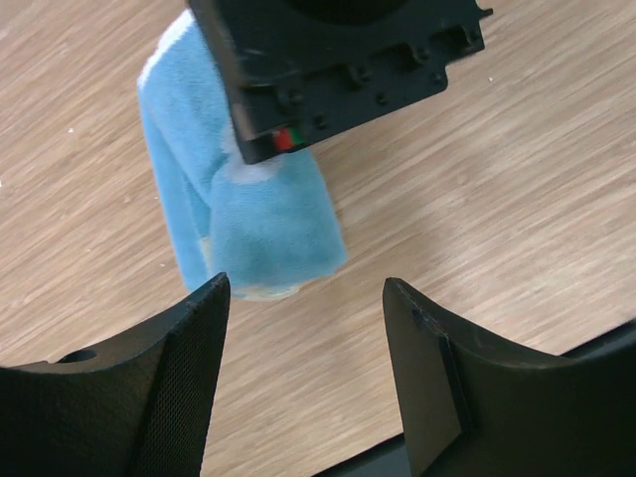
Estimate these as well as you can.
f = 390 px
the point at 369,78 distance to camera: 99 millimetres.
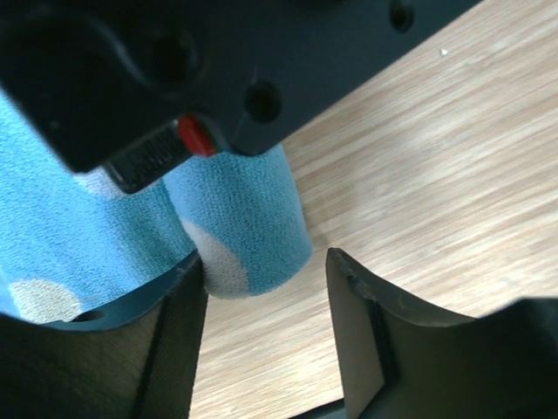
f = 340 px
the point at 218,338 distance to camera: 178 millimetres.
